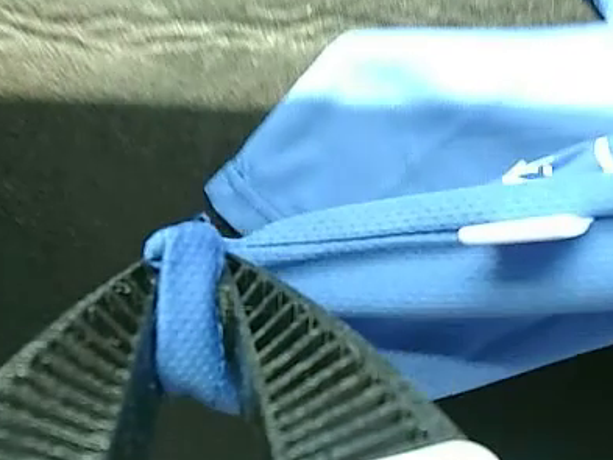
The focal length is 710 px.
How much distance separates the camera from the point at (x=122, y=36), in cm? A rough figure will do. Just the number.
29
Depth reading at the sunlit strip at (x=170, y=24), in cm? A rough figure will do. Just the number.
29
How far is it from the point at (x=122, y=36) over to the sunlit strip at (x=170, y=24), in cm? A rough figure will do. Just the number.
2
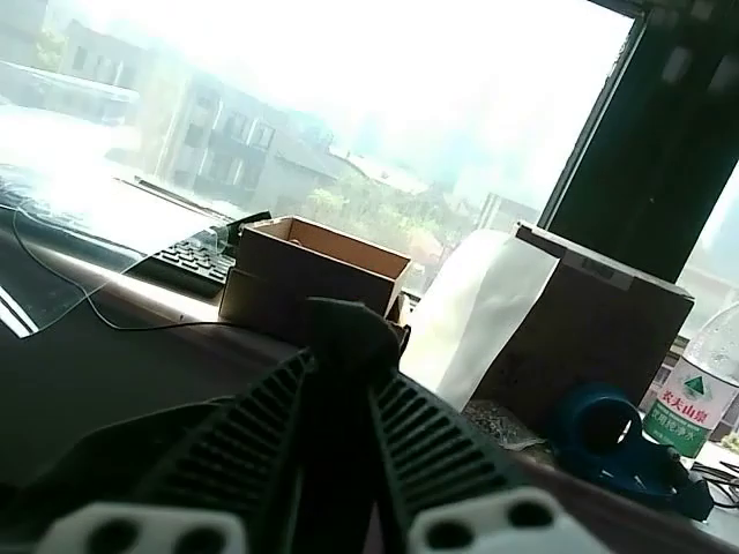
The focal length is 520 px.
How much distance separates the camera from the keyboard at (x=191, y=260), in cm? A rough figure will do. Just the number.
63
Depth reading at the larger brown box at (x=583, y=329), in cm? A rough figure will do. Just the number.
60
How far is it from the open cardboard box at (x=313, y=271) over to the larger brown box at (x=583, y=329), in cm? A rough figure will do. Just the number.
31
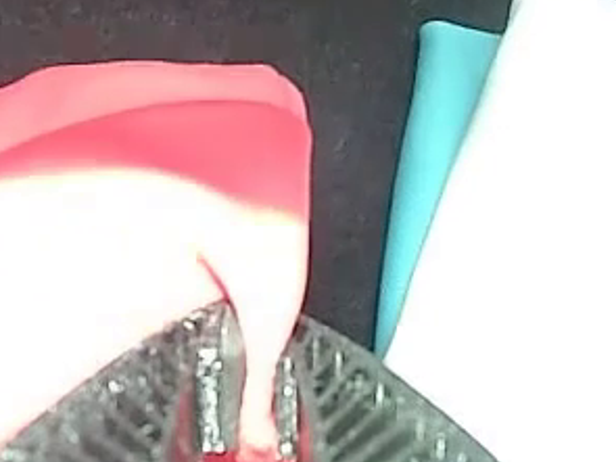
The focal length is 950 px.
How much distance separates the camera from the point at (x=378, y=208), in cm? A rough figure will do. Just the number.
27
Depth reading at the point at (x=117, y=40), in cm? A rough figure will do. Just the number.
26
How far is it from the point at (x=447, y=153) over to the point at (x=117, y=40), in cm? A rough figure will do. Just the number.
10
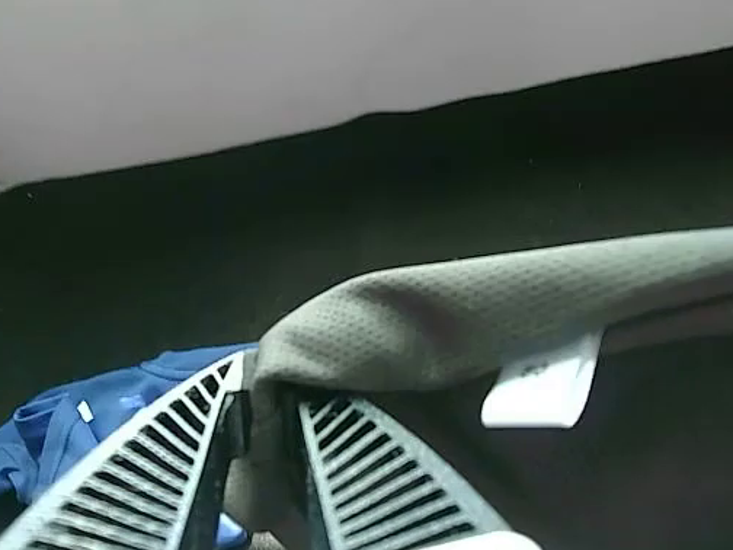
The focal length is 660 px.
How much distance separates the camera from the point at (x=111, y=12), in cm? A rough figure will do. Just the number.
49
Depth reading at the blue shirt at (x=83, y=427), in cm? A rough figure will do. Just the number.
46
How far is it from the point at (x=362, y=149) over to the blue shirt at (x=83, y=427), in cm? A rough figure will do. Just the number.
32
